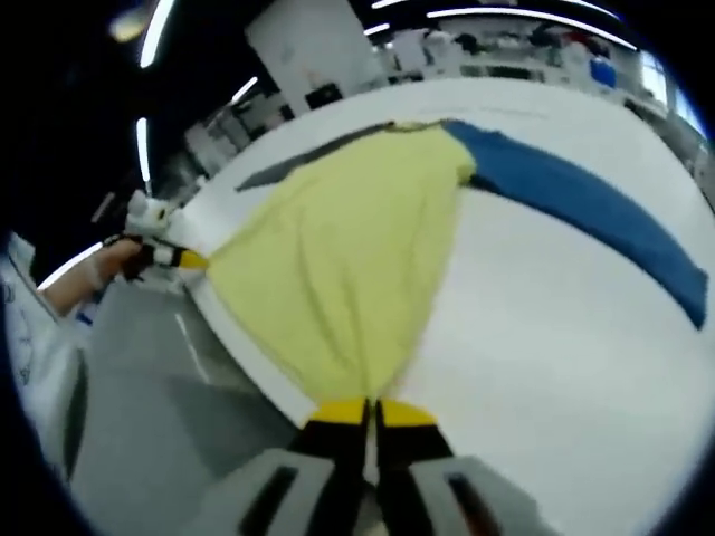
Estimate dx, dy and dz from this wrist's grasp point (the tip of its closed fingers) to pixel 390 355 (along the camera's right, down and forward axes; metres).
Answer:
(0.002, -0.016, 0.008)

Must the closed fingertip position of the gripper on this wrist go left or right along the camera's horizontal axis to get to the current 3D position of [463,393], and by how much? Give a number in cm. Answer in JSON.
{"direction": "right", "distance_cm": 4.0}

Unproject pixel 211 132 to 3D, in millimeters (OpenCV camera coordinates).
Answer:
(-3708, -3715, 3659)

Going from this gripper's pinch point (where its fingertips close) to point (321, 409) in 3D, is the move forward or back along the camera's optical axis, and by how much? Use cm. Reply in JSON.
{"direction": "back", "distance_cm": 3.4}

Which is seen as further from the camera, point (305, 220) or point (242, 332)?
point (305, 220)

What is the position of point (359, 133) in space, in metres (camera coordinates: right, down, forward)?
(-0.020, -0.320, 0.404)

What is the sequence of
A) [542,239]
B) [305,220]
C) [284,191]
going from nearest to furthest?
[542,239] → [305,220] → [284,191]

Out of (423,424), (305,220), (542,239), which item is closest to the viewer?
(423,424)

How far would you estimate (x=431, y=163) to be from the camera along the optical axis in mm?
243

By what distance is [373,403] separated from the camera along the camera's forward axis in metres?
0.118

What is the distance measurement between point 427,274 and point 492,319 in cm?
5.5

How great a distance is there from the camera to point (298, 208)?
0.971 ft

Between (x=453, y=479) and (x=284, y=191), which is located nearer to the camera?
(x=453, y=479)

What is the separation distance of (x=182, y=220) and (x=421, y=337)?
1190mm

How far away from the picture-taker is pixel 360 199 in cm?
24.9

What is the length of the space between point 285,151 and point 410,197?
0.583 metres

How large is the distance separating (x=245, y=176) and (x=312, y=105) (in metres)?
2.290

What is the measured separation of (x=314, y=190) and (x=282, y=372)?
254mm

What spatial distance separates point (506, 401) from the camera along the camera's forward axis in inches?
3.91

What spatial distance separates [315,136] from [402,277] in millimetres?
619

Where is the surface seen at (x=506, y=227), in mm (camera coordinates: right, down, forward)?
(111, -50, 161)

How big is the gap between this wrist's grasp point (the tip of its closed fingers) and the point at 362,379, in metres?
0.016

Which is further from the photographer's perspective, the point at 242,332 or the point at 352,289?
the point at 242,332

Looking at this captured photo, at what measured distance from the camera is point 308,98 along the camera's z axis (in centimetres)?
198.1

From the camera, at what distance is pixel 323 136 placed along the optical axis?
0.528 metres

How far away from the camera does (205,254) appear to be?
0.380 metres

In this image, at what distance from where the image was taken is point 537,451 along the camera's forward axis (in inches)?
2.95
